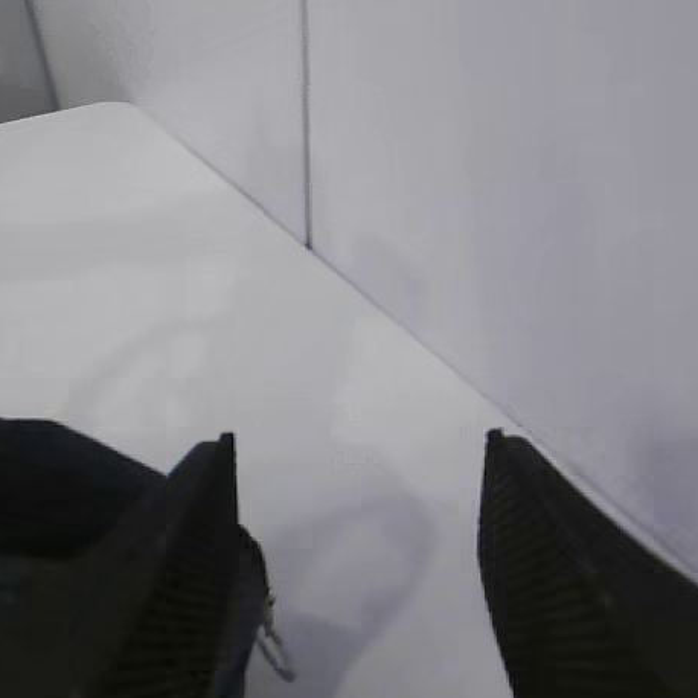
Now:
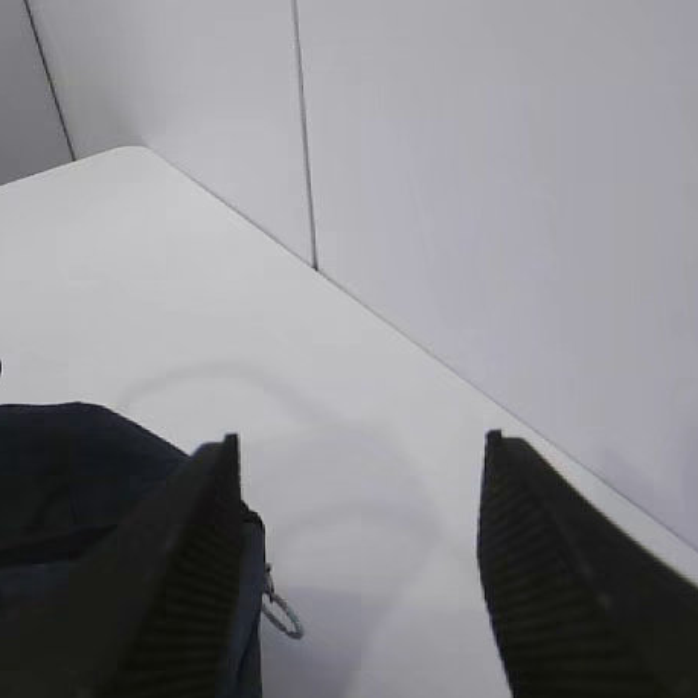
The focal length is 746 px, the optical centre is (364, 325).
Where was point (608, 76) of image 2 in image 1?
[668, 49]
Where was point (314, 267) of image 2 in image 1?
[307, 245]
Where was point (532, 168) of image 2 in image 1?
[564, 150]
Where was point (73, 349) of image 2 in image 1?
[37, 312]
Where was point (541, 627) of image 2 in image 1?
on the gripper
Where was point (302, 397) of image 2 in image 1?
[284, 383]
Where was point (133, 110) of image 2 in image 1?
[123, 63]
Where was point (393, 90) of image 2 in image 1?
[413, 54]
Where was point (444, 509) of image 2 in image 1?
[431, 519]
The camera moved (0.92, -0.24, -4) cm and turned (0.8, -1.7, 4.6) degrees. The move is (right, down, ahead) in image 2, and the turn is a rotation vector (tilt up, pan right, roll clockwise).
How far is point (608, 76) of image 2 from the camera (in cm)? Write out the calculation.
In image 1: (668, 49)
Lens distortion: small
With the camera's turn undone = (668, 49) rotated by (-0.8, 1.7, -4.6) degrees = (669, 33)
Disparity in x = 669 - 608 = 61 px
Pixels from centre = 669 - 364 = 305 px
Depth = (focal length · move right - pixels from centre · move ahead) / disparity = (746 · 0.92 - 305 · (-4)) / 61 = (686.32 - (-1220)) / 61 = 1906.32 / 61 = 31.3 cm
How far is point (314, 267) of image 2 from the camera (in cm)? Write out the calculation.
In image 1: (307, 245)
Lens distortion: small
With the camera's turn undone = (307, 245) rotated by (-0.8, 1.7, -4.6) degrees = (323, 260)
Disparity in x = 323 - 314 = 9 px, too small to triangulate
Depth by eye ≈ 62.0 cm
